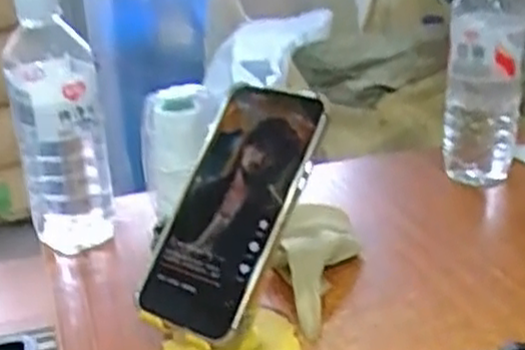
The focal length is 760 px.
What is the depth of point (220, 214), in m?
0.47
